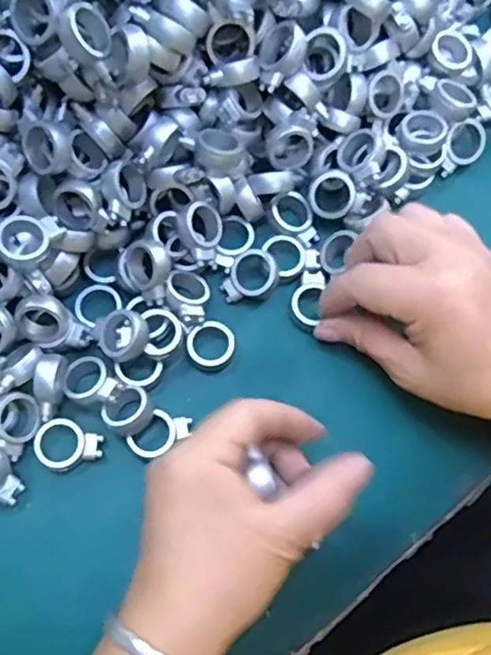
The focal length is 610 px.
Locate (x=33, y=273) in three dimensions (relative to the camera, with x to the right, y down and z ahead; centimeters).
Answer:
(-10.7, -2.7, 30.4)

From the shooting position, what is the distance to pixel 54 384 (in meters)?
0.303

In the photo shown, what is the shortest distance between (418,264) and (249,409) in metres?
0.105

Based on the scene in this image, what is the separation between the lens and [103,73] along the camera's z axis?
299 mm

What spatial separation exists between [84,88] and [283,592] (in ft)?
0.890

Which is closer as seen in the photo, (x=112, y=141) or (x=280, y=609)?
(x=280, y=609)

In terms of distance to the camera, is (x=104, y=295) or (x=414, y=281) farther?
(x=104, y=295)

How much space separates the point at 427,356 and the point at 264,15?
202mm

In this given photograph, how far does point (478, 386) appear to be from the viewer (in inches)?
11.10

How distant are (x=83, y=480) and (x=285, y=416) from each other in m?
0.113

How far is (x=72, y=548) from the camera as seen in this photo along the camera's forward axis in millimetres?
294

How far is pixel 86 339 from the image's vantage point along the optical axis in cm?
32.1

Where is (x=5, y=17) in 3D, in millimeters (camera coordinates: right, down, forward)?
(-117, -149, 299)

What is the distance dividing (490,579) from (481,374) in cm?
17.3

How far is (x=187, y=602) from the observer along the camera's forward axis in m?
0.222

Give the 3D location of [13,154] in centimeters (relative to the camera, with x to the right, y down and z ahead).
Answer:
(-11.6, -8.6, 30.4)

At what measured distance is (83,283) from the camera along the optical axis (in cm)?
34.2

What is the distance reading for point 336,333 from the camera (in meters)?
0.321

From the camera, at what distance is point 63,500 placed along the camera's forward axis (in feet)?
0.983

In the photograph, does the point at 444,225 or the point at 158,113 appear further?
the point at 158,113

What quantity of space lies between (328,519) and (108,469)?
0.122 m
